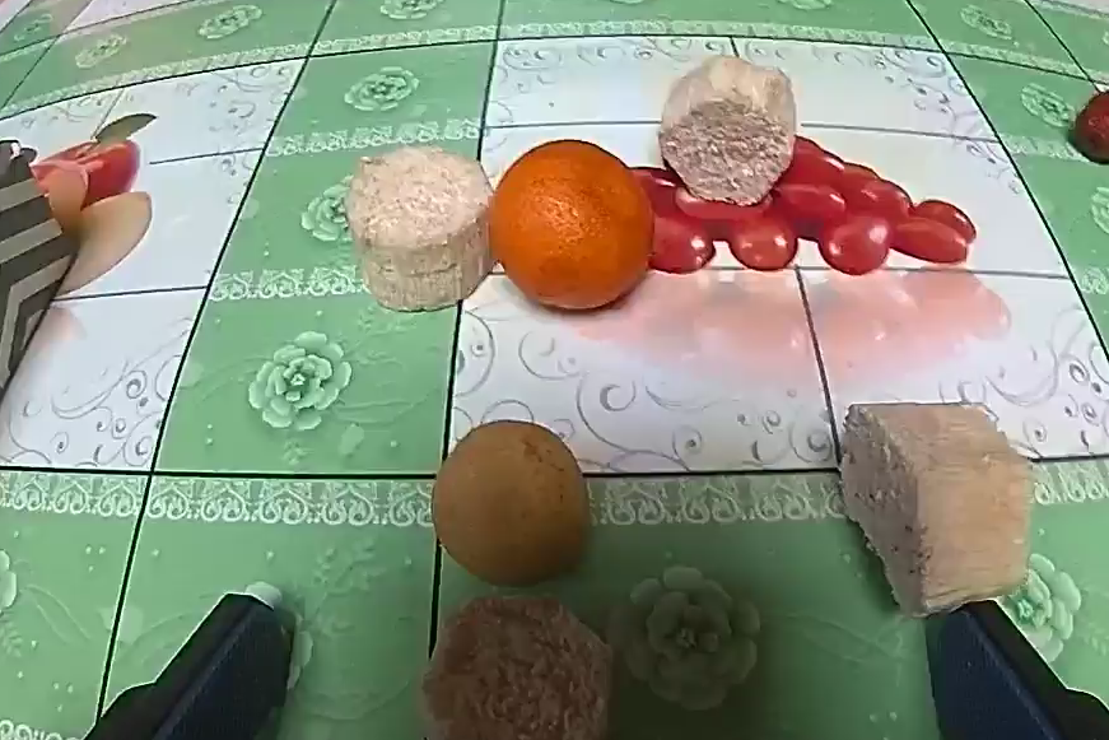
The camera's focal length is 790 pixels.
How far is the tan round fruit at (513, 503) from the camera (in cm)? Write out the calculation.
True size: about 2.2 cm
Opposite edges: (433, 503), (587, 503)
Size in pixels = 587 - 433 = 154 px
Distance from the camera = focal length * true size / size in pixels = 790 * 2.2 / 154 = 11.3 cm
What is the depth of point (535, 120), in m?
0.19
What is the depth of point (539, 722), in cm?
9.2
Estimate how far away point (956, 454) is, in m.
0.11
